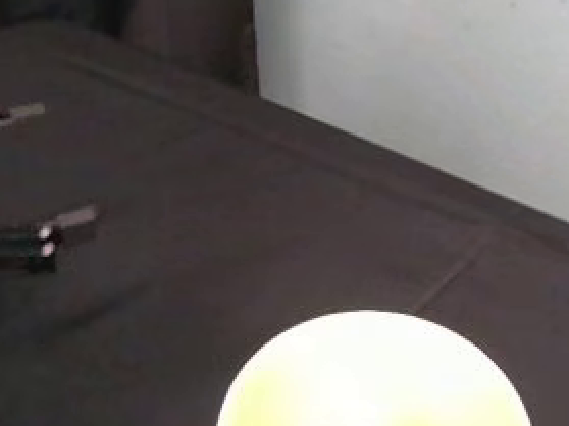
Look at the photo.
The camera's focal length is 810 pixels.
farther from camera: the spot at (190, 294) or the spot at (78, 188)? The spot at (78, 188).
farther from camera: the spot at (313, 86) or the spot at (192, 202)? The spot at (313, 86).
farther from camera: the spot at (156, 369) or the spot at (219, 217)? The spot at (219, 217).
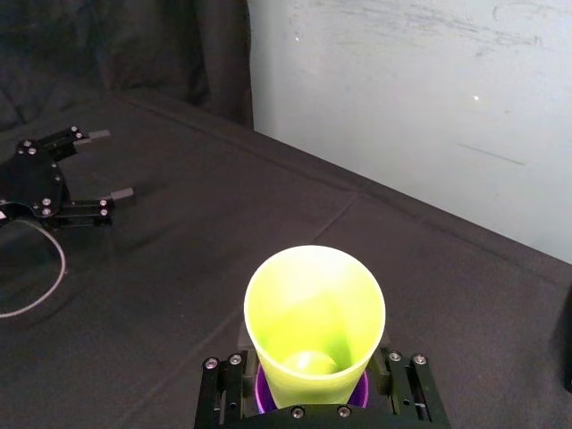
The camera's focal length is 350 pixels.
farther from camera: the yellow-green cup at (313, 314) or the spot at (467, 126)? The spot at (467, 126).
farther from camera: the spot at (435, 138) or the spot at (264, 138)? The spot at (435, 138).
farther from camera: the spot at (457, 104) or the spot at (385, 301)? The spot at (457, 104).
